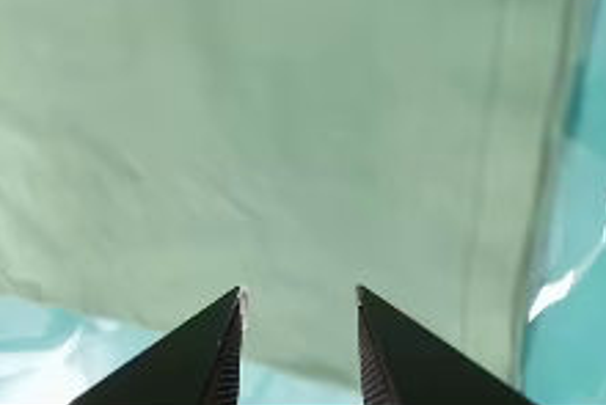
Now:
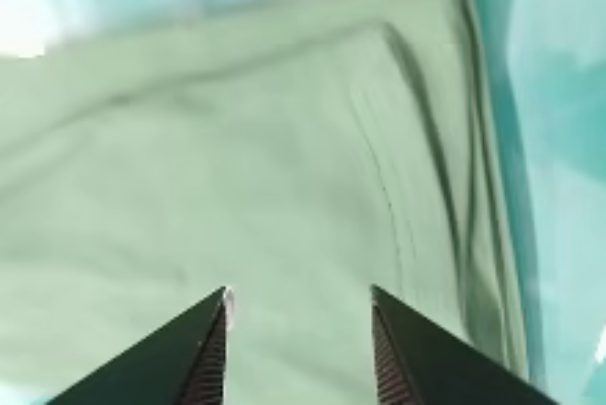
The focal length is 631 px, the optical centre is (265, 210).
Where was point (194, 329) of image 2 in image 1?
on the gripper
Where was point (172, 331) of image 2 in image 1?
on the gripper
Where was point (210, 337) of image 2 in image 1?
on the gripper
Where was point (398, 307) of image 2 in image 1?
on the gripper
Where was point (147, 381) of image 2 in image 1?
on the gripper
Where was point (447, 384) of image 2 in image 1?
on the gripper
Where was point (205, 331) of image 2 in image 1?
on the gripper
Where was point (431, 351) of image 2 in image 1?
on the gripper
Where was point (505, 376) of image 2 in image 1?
on the gripper
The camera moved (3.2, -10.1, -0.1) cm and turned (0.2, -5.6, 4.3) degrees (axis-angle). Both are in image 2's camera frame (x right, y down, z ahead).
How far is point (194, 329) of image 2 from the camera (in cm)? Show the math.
In image 1: it moves with the camera, so can't triangulate
Depth by eye ≈ 14.1 cm
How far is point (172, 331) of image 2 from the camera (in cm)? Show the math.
In image 1: it moves with the camera, so can't triangulate
Depth by eye ≈ 13.9 cm
